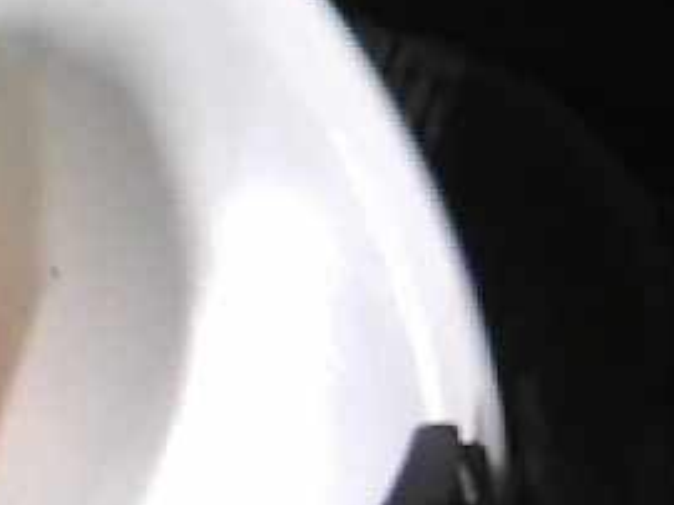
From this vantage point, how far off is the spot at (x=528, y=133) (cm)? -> 21.5 centimetres
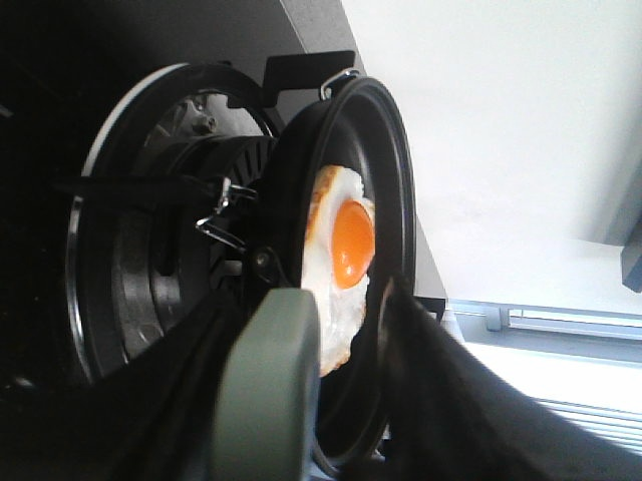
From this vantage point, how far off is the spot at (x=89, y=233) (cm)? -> 17.2 centimetres
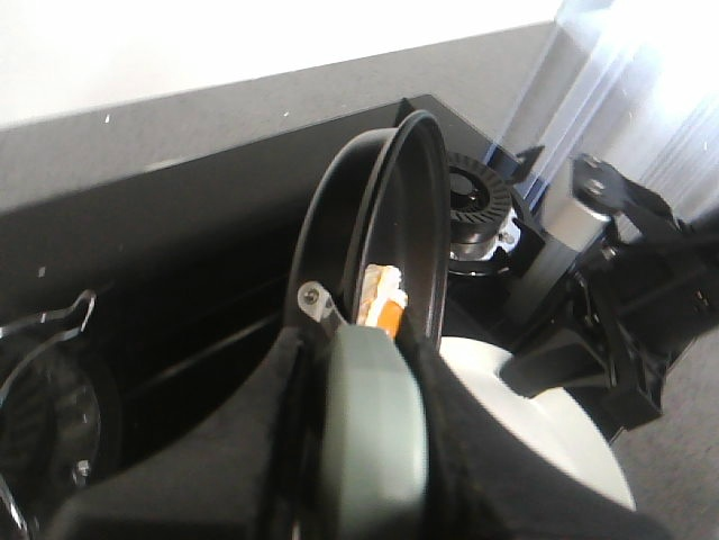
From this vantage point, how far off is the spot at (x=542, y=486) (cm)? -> 6.8 centimetres
